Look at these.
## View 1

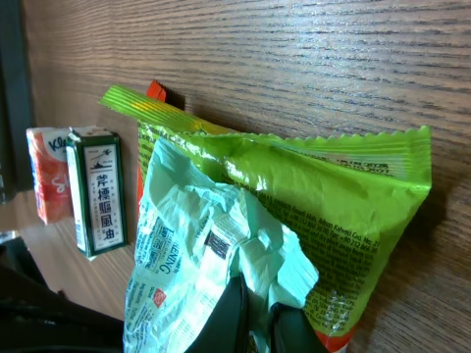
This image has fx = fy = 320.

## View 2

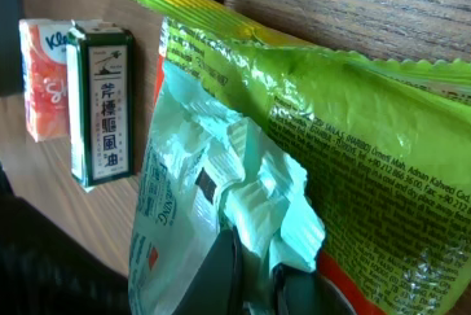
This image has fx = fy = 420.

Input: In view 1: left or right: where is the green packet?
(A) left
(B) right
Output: B
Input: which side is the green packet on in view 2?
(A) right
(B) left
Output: A
